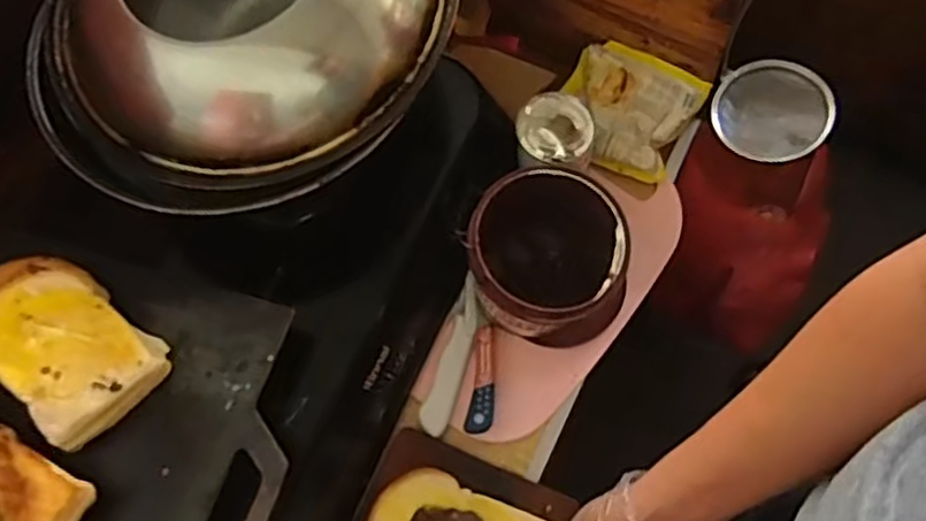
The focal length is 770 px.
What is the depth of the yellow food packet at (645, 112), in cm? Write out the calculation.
Opposite edges: (568, 78), (681, 137)
Physical size ~ 13.2 cm
Size in pixels = sqrt((681 - 568)**2 + (137 - 78)**2) = 127 px
Depth = focal length * physical size / size in pixels = 770 * 13.2 / 127 = 80.0 cm
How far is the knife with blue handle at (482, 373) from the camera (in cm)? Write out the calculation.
Opposite edges: (492, 326), (476, 436)
Physical size ~ 10.3 cm
Size in pixels = sqrt((492 - 476)**2 + (436 - 326)**2) = 111 px
Depth = focal length * physical size / size in pixels = 770 * 10.3 / 111 = 71.5 cm
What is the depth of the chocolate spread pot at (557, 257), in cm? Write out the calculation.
Opposite edges: (549, 167), (549, 347)
Physical size ~ 16.4 cm
Size in pixels = 347 - 167 = 180 px
Depth = focal length * physical size / size in pixels = 770 * 16.4 / 180 = 70.2 cm
